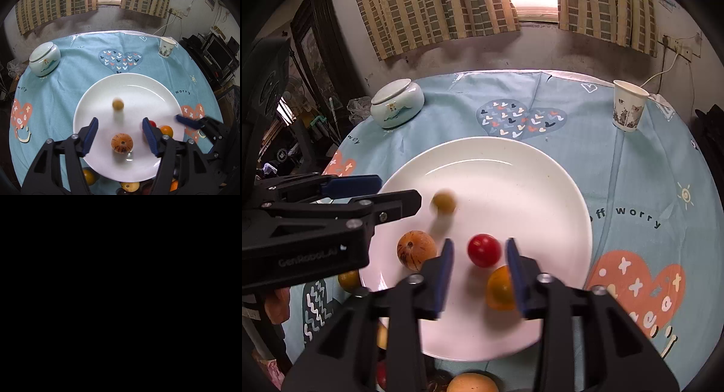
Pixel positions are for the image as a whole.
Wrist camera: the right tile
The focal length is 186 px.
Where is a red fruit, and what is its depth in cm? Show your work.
Position in the image: (485, 250)
Endpoints: (484, 233), (484, 268)
Size in pixels = 268 - 233 = 35 px
Real size: about 3.2 cm
Depth = focal length * real size / size in pixels = 186 * 3.2 / 35 = 17.0 cm
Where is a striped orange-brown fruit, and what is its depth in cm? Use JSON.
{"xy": [416, 249], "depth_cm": 16.4}
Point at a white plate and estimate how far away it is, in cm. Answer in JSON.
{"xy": [543, 181], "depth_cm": 20.5}
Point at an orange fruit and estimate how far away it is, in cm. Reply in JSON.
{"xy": [499, 290], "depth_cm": 13.3}
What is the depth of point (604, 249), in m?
0.16
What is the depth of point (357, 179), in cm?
13.7
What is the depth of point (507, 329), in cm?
13.3
